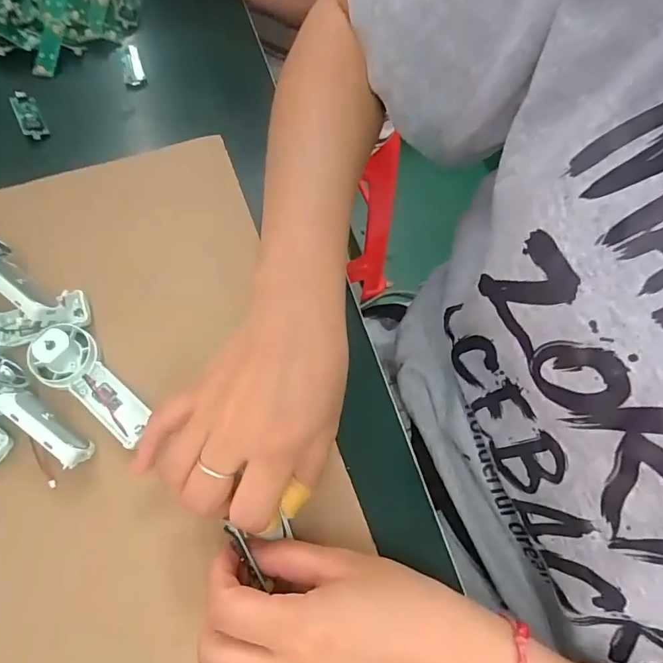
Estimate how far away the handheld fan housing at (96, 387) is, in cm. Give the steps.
Edges: (35, 336), (147, 423)
Real size ≈ 8.6 cm
Size in the image = √((147 − 35)² + (423 − 336)²) = 142 px
Focal length ≈ 450 px
Depth = focal length × real size ÷ size in the image = 450 × 8.6 ÷ 142 = 27.3 cm
